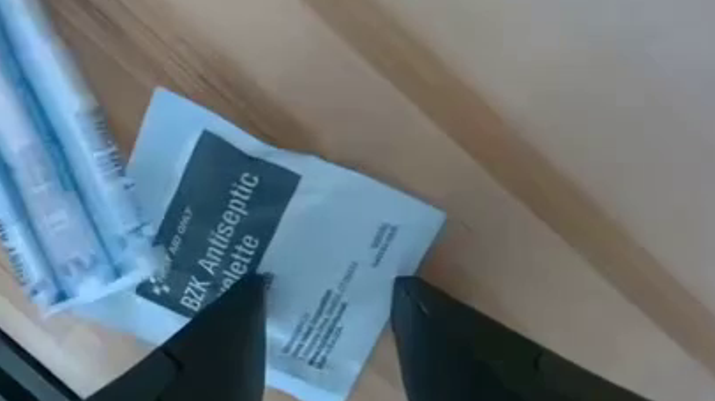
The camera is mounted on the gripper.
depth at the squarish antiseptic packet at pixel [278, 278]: 4 inches
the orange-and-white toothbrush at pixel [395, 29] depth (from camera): Not in this picture
